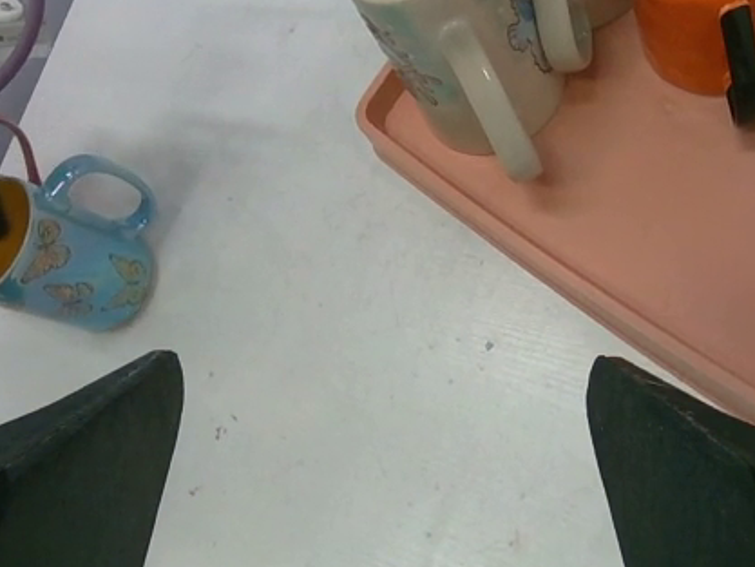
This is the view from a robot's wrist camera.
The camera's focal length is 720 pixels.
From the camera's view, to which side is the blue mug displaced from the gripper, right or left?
Left.
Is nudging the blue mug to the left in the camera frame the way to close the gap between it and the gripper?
No.
